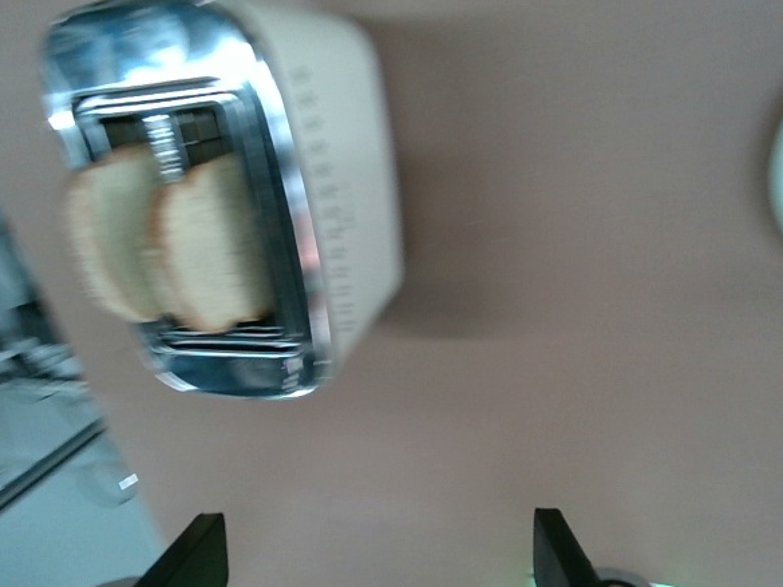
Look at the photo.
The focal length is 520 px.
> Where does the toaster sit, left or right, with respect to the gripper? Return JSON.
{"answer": "left"}
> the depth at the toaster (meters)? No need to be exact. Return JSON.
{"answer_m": 0.27}
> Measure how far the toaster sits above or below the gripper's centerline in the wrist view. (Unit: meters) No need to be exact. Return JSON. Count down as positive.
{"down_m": -0.18}
